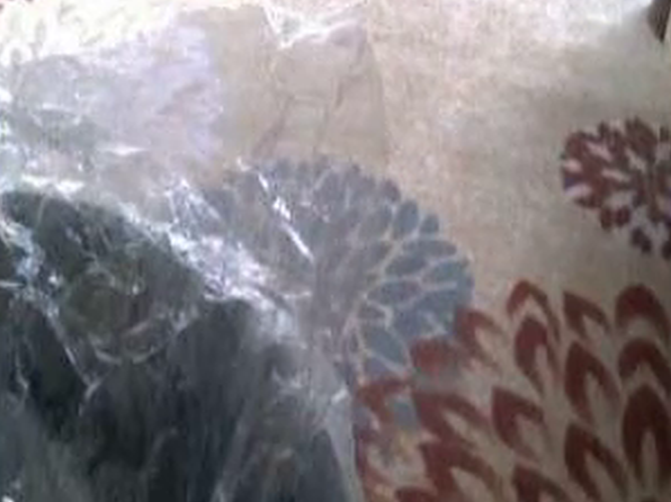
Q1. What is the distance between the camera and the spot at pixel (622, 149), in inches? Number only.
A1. 37.3

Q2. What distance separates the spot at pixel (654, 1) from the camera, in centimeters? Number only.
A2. 116.0

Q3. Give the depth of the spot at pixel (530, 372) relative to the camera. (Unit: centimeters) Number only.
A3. 71.0

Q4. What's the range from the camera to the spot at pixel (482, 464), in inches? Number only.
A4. 25.2

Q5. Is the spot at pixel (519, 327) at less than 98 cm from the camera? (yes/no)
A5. Yes.

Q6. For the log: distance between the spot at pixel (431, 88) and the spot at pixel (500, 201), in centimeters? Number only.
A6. 20.0

